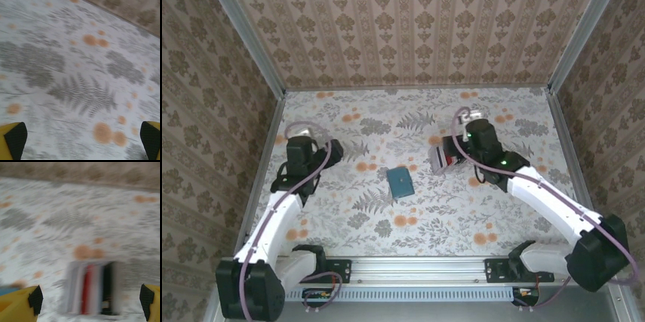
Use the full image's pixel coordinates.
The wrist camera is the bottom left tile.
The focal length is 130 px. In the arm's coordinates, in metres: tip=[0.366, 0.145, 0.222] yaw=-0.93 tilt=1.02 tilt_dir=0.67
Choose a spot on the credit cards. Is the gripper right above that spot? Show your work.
Credit cards: at (88, 290)
Going straight down, the gripper lands at: (96, 310)
Gap right in the picture ≈ -0.012 m
Gap up in the picture ≈ 0.034 m
Picture right, in the arm's axes = (cos(yaw), sin(yaw)) = (cos(-0.93), sin(-0.93)) = (0.598, -0.802)
Picture up, in the arm's axes = (-sin(yaw), cos(yaw)) = (0.802, 0.598)
Move = gap right × picture right + gap up × picture up = -0.012 × (0.598, -0.802) + 0.034 × (0.802, 0.598) = (0.020, 0.030) m
Target = tip + move = (0.366, 0.145) + (0.020, 0.030) = (0.386, 0.175) m
Length of the move = √(0.020² + 0.030²) = 0.036 m
Lined up (within 0.02 m)? 0.036 ≥ 0.02, so no
